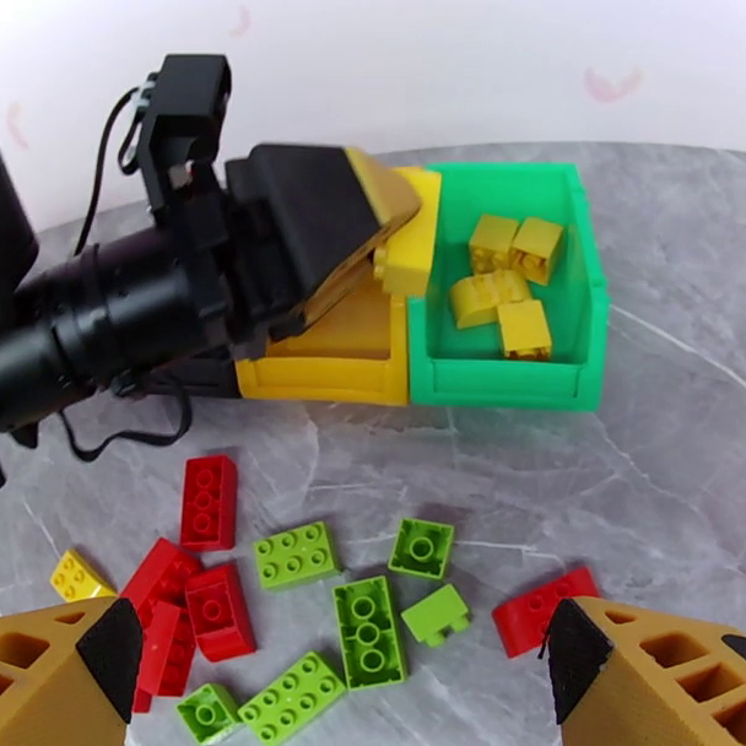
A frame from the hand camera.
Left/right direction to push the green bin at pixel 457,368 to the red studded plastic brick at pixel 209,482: left.
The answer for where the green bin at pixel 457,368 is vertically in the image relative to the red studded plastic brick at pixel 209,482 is up.
